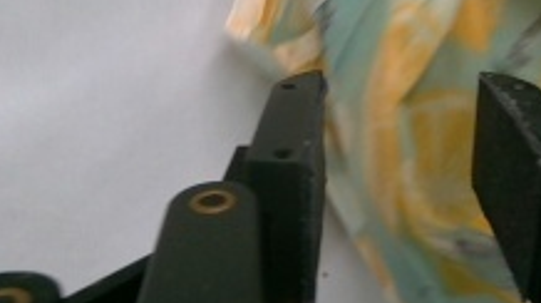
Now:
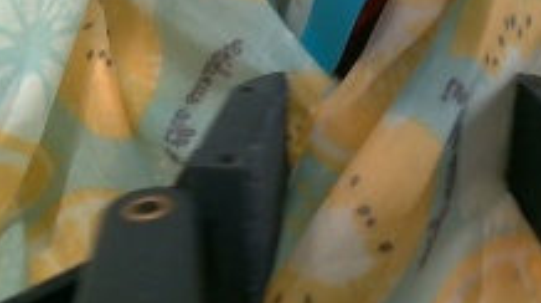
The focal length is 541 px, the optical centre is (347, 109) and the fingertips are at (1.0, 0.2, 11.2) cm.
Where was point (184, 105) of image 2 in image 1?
[522, 37]
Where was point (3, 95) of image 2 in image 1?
out of view
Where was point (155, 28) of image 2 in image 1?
out of view
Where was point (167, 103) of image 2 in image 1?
[507, 34]
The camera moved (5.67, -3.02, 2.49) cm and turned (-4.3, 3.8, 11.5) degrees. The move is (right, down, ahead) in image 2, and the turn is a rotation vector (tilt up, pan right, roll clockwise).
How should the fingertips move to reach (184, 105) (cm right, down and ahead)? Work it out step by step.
Match in image 1: (522, 37)
Lens distortion: small
Corrected for the turn = (522, 37) rotated by (4.3, -3.8, -11.5) degrees = (464, -33)
Parallax in x = 464 − 184 = 280 px
Pixels from centre = 464 − 347 = 117 px
Depth = (focal length × move right − pixels from centre × move ahead) ÷ parallax = (541 × 5.67 − 117 × 2.49) ÷ 280 = (3067.47 − 291.33) ÷ 280 = 2776.14 ÷ 280 = 9.9 cm
Right of the camera = (x − centre x) × depth ÷ focal length = (184 − 347) × 9.9 ÷ 541 = -3.0 cm
Down from the camera = (y − centre y) × depth ÷ focal length = (105 − 109) × 9.9 ÷ 541 = -0.1 cm
Offset = (right, down, depth) − fingertips = (-3.0, -0.1, 9.9) − (1.0, 0.2, 11.2) = (-4.0, -0.3, -1.3) cm
Would closing now pinch that exact spot? maybe
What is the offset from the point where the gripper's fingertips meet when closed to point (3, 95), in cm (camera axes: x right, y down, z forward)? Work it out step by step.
Match in image 1: out of view, so can't triangulate
Depth ≈ 8.7 cm
Right of the camera = (x − centre x) × depth ÷ focal length = (3 − 347) × 8.7 ÷ 541 = -5.5 cm
Down from the camera = (y − centre y) × depth ÷ focal length = (95 − 109) × 8.7 ÷ 541 = -0.2 cm
Offset = (right, down, depth) − fingertips = (-5.5, -0.2, 8.7) − (1.0, 0.2, 11.2) = (-6.5, -0.4, -2.5) cm
Would closing now pinch that exact spot? no
